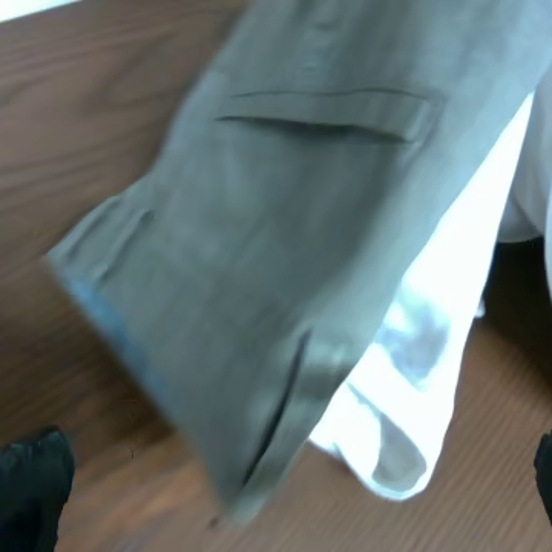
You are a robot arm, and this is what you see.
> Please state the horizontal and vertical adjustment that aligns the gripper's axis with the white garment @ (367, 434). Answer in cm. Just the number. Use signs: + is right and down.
[3, 12]
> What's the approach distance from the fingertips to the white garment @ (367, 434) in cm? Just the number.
13
